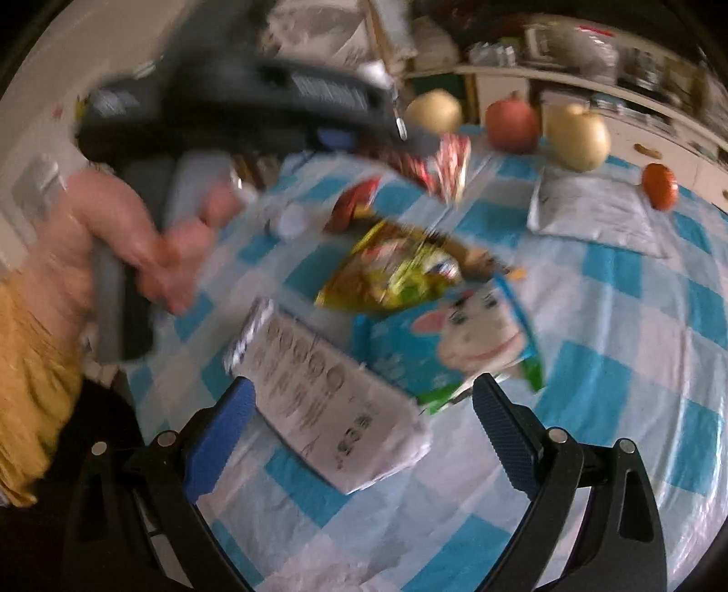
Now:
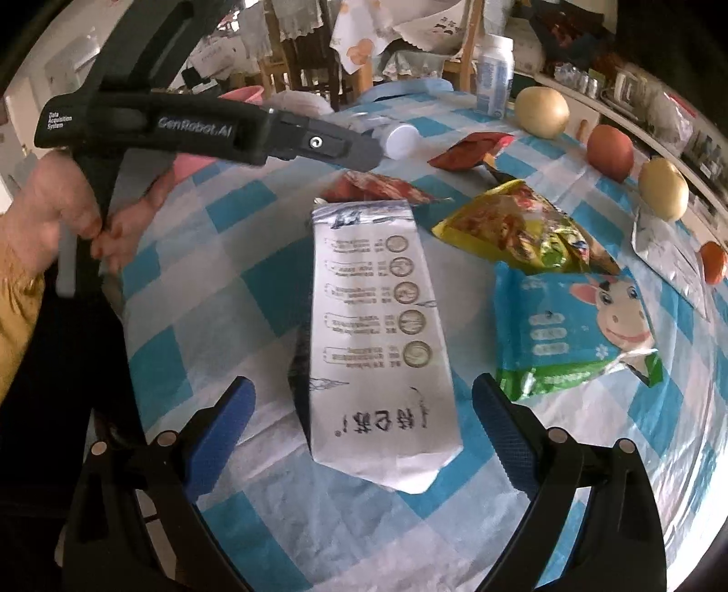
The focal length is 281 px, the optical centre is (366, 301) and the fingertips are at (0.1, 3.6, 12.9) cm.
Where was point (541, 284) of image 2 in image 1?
[385, 329]
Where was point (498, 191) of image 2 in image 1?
[360, 245]
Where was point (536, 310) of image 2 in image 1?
[379, 356]
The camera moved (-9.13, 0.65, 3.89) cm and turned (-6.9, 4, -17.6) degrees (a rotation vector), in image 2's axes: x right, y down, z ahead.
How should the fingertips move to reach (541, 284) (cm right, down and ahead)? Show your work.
Same point in image 1: (385, 329)
Lens distortion: too large to triangulate
Depth by eye ≈ 12.2 cm
Right of the camera ≈ 8.8 cm
Down from the camera ≈ -0.9 cm
Offset = (right, down, depth) − fingertips = (8.8, -0.9, 12.2) − (0.1, 3.6, 12.9) = (8.7, -4.5, -0.7) cm
Would closing now pinch that exact spot? no
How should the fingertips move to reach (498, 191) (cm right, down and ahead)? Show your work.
Same point in image 1: (360, 245)
Lens distortion: too large to triangulate
Depth by eye ≈ 16.2 cm
Right of the camera ≈ 8.8 cm
Down from the camera ≈ -7.4 cm
Offset = (right, down, depth) − fingertips = (8.8, -7.4, 16.2) − (0.1, 3.6, 12.9) = (8.7, -11.0, 3.3) cm
Would closing now pinch that exact spot? no
